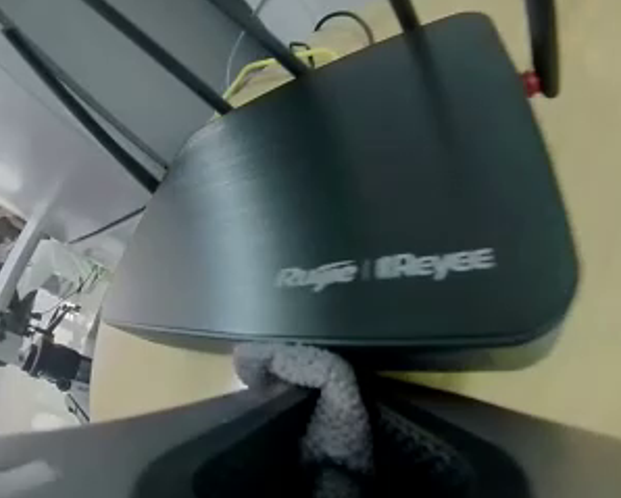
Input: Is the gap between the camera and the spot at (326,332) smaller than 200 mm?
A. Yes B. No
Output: A
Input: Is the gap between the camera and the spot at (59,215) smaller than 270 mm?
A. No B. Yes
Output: A
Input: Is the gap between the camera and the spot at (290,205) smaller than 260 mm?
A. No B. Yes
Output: B
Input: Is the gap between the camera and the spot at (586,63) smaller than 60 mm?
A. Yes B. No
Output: B
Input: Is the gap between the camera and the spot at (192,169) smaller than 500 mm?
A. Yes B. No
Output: A
